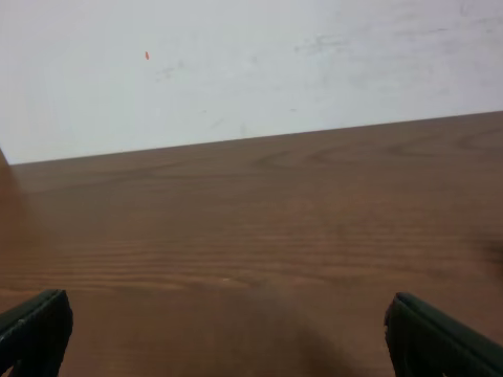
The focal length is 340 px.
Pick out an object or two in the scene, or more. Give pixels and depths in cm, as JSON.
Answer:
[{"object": "white wall", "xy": [307, 63], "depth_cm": 53.7}]

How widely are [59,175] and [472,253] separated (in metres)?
0.617

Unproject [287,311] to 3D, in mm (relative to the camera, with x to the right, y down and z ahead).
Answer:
(30, 105, 294)

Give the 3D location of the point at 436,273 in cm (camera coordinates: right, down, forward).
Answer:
(16.4, 7.5, 31.5)

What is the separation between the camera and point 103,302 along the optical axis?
324 mm

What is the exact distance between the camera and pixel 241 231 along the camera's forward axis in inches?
15.52

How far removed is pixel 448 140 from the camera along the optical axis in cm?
51.7

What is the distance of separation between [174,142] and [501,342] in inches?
20.76

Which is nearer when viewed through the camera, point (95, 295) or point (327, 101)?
point (95, 295)

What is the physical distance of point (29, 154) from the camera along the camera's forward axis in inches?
25.85

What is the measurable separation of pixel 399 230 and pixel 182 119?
1.303ft

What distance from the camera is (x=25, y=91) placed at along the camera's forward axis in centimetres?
58.9

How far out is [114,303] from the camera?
32.1cm

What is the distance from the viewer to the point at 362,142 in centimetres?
54.7

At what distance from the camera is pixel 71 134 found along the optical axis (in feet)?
2.062

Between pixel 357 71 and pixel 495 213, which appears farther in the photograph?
pixel 357 71

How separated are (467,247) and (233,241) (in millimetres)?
228

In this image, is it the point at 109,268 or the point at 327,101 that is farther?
the point at 327,101
